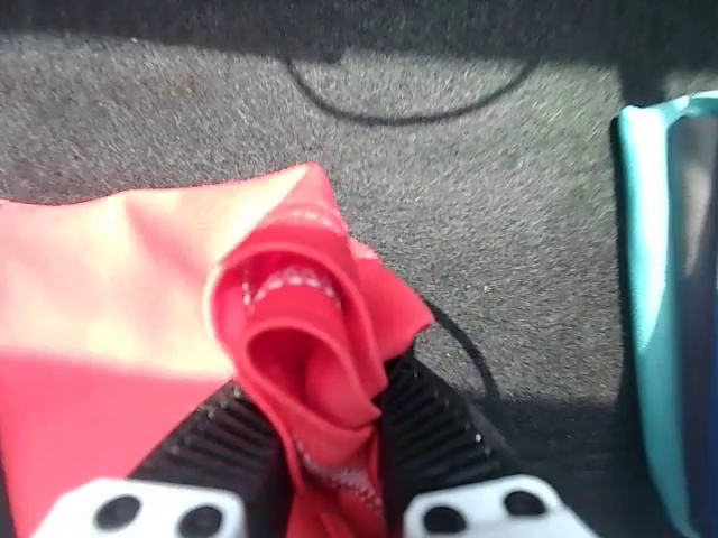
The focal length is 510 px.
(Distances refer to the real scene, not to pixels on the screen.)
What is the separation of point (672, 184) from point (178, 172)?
160mm

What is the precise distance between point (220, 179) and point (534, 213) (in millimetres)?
108

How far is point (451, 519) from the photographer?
0.075 meters

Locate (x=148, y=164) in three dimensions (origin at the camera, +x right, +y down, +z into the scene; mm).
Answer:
(-71, -33, 176)

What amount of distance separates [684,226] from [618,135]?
1.40 inches

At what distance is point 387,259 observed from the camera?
18.0 cm

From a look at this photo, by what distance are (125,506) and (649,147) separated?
6.62 inches

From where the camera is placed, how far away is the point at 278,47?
6.52 inches

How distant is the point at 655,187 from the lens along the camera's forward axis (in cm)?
16.1

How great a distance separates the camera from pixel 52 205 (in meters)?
0.181

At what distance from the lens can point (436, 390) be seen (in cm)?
10.8

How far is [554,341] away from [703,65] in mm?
101

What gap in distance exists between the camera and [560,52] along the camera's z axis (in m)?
0.162

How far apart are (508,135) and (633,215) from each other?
0.048 m

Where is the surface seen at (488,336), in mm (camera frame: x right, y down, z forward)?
(49, 27, 184)

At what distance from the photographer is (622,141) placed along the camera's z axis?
16.5cm

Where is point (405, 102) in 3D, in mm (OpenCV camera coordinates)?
(17, -52, 168)

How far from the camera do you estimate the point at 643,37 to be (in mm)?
160
